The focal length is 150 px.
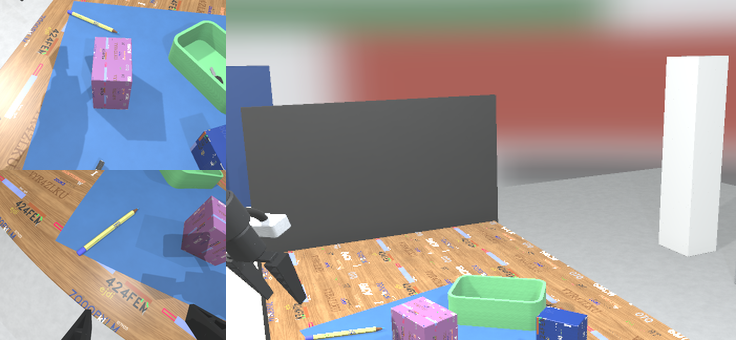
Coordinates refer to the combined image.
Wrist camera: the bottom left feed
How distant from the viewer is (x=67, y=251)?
0.237 meters

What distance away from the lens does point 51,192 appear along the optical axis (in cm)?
26.8

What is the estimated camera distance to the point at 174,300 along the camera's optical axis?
0.238 metres

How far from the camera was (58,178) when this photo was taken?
282 millimetres

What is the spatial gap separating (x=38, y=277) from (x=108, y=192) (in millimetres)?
992

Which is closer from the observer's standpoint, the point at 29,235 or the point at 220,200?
the point at 29,235

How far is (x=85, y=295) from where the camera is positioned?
0.221 metres

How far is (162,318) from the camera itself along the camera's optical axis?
0.226 meters

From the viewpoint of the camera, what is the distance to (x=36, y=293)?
100.8 cm

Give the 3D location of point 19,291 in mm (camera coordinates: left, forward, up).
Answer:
(721, 987, -289)

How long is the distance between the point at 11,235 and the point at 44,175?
15.6 cm

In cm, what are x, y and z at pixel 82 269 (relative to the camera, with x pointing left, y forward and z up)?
(4.8, 23.2, -2.2)

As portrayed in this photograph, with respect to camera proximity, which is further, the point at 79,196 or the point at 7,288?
the point at 7,288

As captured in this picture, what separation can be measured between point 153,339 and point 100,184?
0.304m

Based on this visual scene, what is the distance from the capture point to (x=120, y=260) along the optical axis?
0.246 metres

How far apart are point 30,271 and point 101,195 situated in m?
1.020
